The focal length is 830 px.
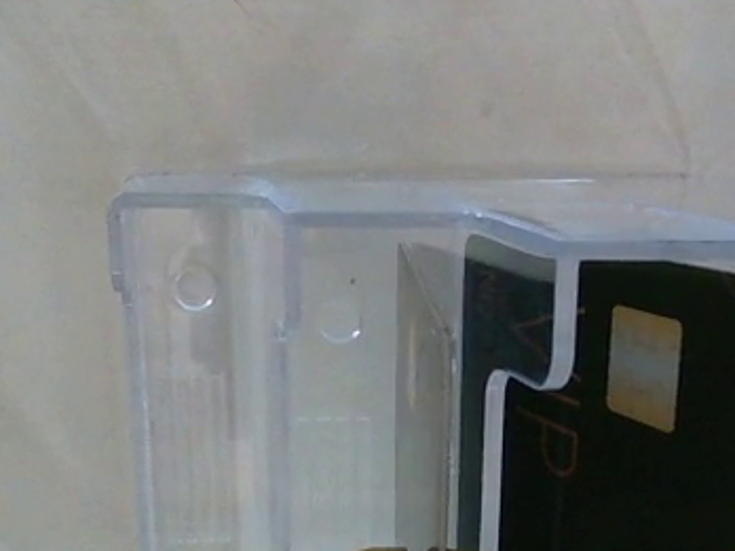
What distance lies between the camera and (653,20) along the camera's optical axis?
0.14 meters

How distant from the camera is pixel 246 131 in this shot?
0.455 ft

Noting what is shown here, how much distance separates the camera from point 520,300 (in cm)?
9.2

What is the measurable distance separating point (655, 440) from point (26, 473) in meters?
0.12

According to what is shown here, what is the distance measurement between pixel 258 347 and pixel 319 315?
0.01m

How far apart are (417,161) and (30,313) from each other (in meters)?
0.07

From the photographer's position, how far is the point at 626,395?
3.12 inches

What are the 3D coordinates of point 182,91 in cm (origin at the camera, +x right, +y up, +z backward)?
(-3.0, 3.0, -13.7)

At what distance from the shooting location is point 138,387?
14.6 centimetres

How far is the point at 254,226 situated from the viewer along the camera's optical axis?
142mm

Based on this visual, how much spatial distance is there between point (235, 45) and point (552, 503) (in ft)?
0.29

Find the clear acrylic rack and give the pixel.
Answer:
[197,421]

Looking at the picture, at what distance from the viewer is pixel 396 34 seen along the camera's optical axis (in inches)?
5.40

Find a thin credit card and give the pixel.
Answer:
(438, 397)

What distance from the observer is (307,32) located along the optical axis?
0.14 m

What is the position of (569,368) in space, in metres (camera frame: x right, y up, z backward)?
(0.021, -0.010, -0.085)
